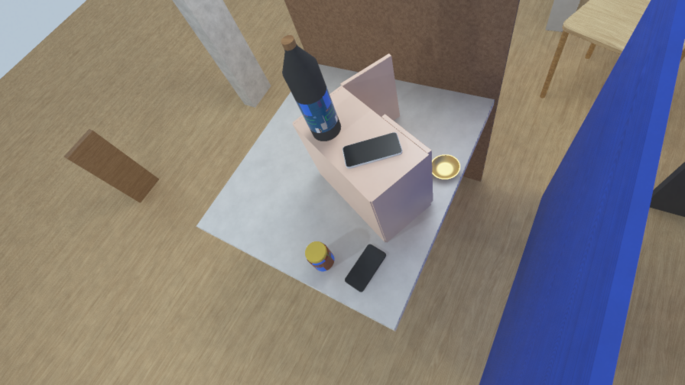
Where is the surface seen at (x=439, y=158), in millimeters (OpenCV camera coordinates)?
(339, -118, 1206)

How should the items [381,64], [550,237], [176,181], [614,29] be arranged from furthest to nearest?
[176,181] > [614,29] > [381,64] > [550,237]

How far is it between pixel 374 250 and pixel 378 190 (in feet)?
0.982

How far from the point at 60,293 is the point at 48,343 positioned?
0.282 meters

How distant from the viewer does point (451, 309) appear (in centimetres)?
154.4

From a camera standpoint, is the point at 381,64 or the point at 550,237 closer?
the point at 550,237

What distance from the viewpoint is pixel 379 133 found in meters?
0.964

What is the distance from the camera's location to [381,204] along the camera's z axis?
0.913 metres

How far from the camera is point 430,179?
1.019 metres

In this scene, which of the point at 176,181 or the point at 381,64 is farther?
the point at 176,181

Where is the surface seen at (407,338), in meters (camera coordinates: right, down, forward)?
(0.288, 0.643, 1.531)

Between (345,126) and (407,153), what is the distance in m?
0.206

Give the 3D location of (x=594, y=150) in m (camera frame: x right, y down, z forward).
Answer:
(0.602, -0.101, 0.829)

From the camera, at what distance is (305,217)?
4.063ft

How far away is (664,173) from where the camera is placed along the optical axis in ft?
5.255

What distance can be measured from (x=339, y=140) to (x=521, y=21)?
6.510 ft

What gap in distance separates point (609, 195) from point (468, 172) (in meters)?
1.234

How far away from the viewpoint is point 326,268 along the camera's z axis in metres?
1.102

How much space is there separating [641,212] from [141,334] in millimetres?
2144

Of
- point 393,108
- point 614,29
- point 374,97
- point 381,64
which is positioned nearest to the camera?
point 381,64

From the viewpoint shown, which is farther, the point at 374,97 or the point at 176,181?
the point at 176,181

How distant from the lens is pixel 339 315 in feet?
5.402

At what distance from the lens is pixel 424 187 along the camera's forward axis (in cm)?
101.8
